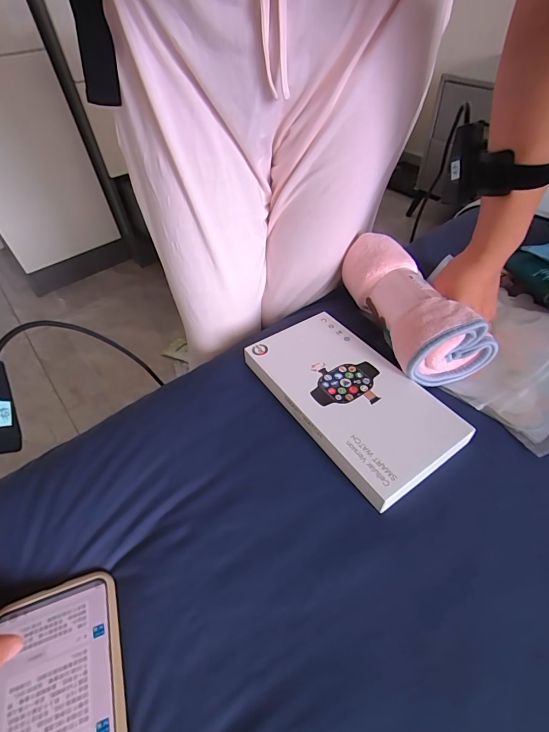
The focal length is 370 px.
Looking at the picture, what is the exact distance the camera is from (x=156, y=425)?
0.357 m

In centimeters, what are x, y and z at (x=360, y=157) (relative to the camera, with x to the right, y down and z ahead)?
(8.6, -20.8, 36.6)

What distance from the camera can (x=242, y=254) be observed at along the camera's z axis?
16.79 inches

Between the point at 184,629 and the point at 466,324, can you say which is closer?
the point at 184,629

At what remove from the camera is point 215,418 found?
363 mm

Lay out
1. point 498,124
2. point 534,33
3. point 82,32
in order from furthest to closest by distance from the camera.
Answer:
point 82,32
point 498,124
point 534,33

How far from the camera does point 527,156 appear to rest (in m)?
0.290

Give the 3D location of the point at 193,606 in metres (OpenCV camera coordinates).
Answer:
(-0.056, 0.168, 0.255)

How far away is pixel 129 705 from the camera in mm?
227

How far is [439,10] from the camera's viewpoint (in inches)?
12.59

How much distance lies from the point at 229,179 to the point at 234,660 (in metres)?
0.413

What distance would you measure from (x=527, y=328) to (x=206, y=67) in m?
0.420

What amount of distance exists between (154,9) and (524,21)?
27.8 centimetres

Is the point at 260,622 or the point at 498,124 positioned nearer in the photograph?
the point at 260,622

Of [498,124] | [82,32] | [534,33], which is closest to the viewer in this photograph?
[534,33]

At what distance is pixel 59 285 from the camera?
1247mm

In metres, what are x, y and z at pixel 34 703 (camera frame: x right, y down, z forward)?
(-0.147, 0.206, 0.225)

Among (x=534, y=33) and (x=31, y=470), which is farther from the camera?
(x=31, y=470)

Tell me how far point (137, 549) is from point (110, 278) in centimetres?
117.1

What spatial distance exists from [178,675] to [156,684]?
14 mm

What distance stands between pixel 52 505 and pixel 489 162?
0.474 meters

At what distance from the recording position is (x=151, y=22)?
31.5 cm

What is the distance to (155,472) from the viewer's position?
12.82 inches
